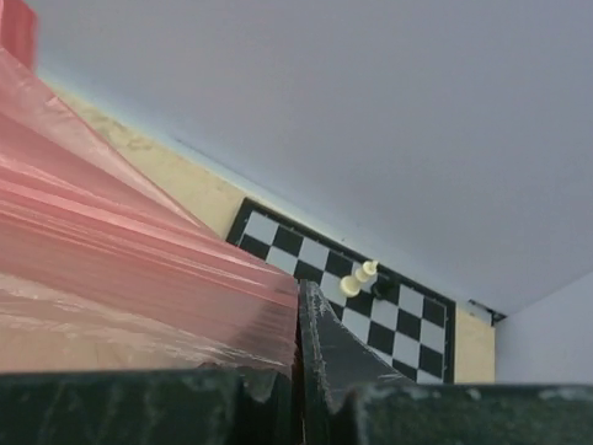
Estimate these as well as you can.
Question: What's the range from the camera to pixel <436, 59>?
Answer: 48.6 cm

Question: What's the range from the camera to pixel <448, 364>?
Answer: 58.7 cm

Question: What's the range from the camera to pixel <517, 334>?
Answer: 68.3 cm

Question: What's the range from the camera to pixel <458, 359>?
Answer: 62.1 cm

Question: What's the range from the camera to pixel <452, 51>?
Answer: 47.6 cm

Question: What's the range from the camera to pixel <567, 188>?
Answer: 54.3 cm

